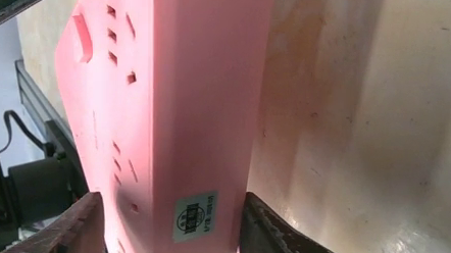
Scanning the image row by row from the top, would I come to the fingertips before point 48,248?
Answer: Yes.
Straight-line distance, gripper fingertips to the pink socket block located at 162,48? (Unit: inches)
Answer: 2.8 inches.
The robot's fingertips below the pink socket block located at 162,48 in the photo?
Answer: Yes.
